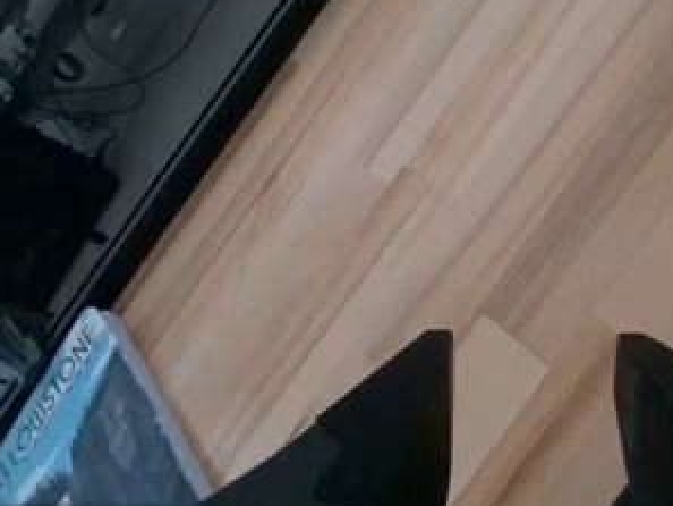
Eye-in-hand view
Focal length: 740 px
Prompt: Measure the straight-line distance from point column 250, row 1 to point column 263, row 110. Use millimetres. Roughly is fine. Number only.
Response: 2196

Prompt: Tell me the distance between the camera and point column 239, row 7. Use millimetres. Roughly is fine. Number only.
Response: 2568

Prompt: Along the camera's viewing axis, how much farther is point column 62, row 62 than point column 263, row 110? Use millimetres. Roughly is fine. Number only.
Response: 2613

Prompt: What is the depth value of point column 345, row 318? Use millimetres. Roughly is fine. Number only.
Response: 358

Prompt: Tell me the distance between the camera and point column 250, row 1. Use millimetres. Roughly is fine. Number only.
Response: 2532

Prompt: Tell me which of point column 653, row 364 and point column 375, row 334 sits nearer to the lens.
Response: point column 653, row 364

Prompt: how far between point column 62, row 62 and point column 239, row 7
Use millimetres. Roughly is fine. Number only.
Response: 903

